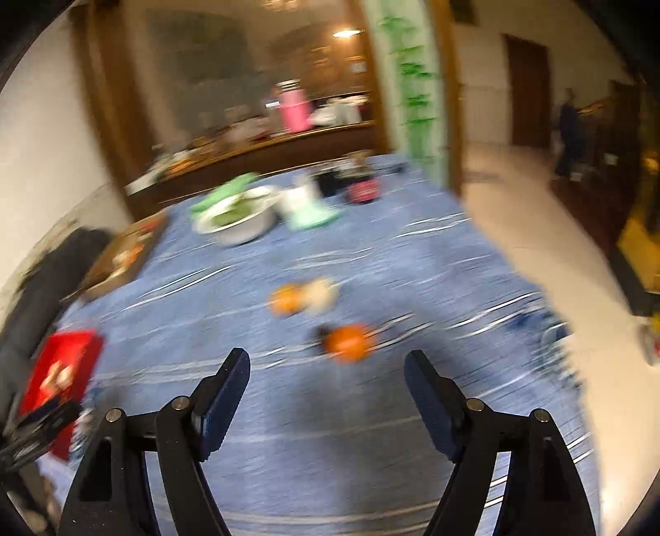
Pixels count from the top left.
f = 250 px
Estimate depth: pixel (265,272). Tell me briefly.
Estimated at 13.1 inches.
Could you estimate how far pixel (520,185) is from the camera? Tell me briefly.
That's 72.0 inches.
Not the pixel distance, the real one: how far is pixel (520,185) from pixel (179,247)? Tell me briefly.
It comes to 109.7 inches.
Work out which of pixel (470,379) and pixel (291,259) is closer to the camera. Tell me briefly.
The nearer one is pixel (470,379).
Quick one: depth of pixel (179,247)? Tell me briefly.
It's roughly 18.5 inches from the lens.
